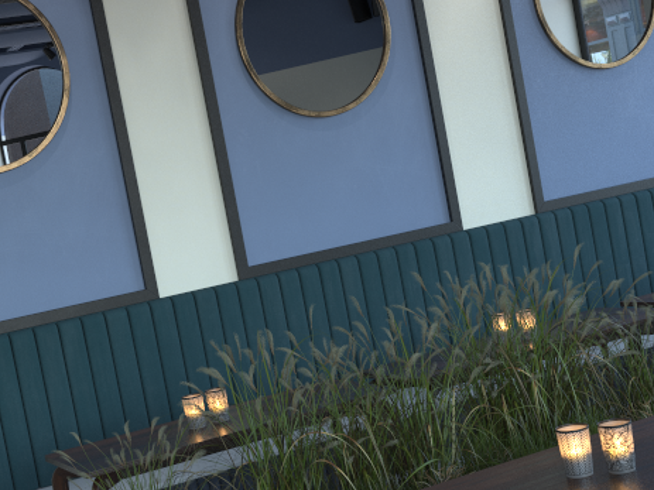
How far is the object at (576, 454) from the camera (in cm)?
303.9
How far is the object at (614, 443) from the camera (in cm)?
300.7
